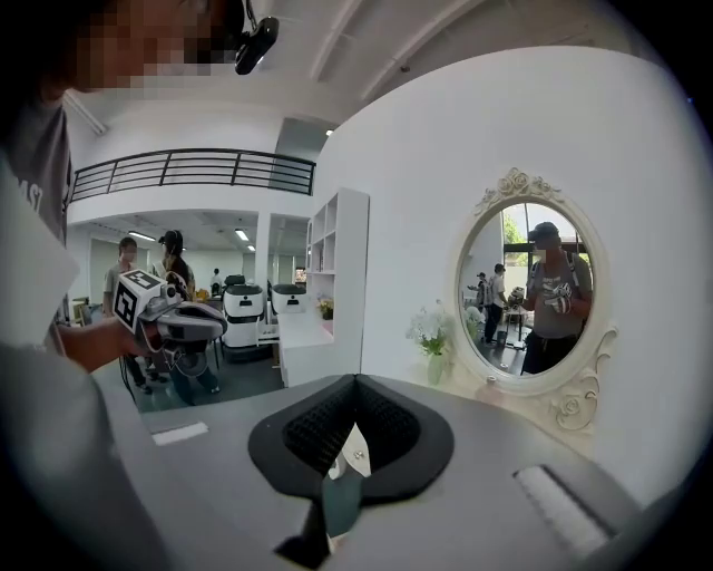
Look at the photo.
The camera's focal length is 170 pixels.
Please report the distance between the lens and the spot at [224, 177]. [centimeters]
235.5 cm, roughly.
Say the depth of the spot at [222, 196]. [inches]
About 91.8 in.
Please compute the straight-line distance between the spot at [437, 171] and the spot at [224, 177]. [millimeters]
It comes to 3741 mm.
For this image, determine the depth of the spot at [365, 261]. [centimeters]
Maybe 129.7 cm.
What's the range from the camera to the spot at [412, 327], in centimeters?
Roughly 59.1 cm from the viewpoint.
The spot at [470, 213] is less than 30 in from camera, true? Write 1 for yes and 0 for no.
1
